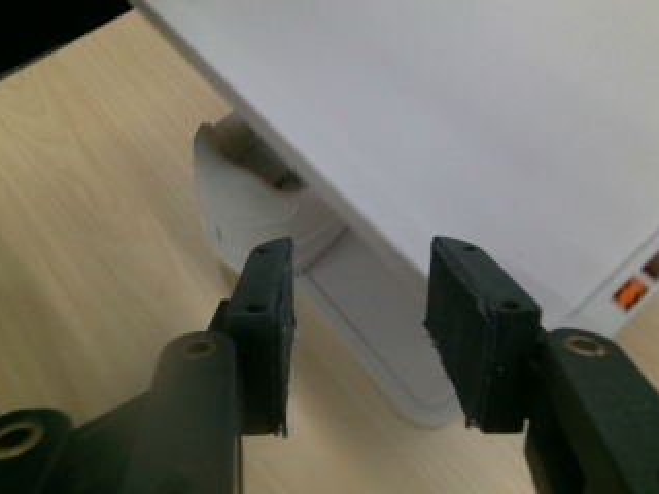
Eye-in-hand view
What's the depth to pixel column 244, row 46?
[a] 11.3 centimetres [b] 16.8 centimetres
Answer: [b] 16.8 centimetres
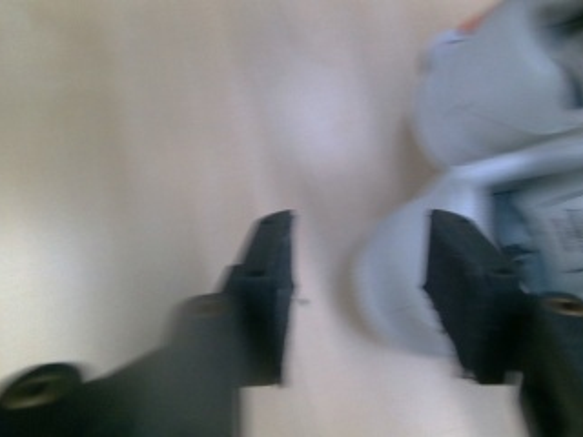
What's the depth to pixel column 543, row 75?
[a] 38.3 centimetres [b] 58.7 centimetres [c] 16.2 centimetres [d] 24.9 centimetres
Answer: [c] 16.2 centimetres
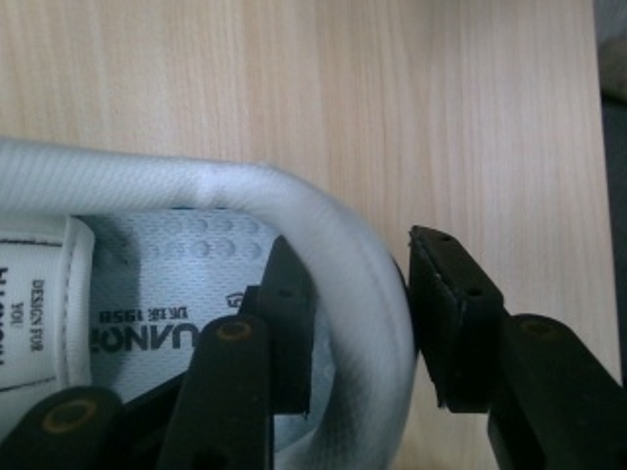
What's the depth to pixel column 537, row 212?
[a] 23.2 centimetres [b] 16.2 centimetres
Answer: [b] 16.2 centimetres
